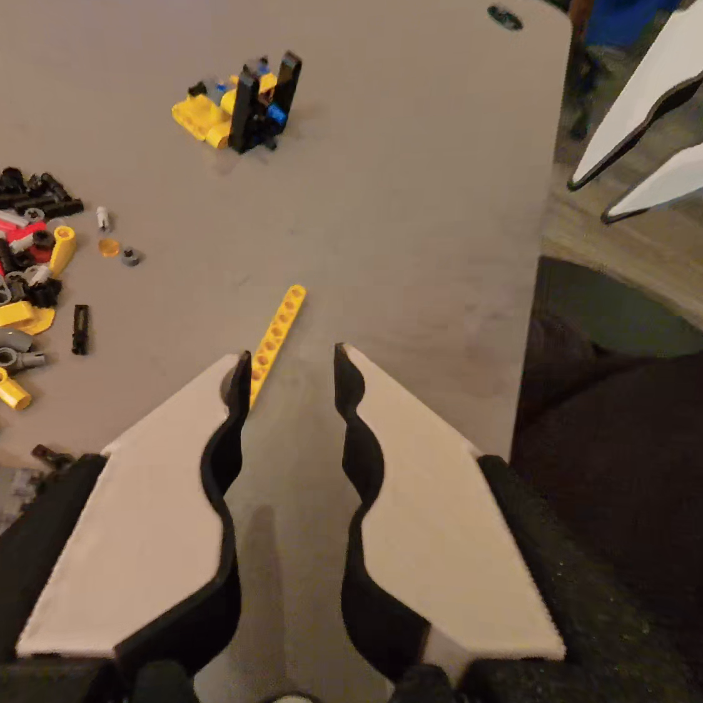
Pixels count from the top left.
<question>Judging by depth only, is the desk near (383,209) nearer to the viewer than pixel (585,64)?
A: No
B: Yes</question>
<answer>B</answer>
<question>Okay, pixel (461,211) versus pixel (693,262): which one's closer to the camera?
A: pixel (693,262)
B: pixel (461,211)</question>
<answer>B</answer>
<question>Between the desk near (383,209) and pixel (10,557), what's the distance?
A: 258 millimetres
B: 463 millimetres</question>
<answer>A</answer>
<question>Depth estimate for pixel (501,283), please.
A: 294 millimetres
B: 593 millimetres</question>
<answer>A</answer>
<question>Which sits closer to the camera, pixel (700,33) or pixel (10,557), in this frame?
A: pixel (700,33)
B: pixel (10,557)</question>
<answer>B</answer>
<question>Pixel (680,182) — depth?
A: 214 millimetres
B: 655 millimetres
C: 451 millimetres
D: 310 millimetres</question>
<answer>A</answer>
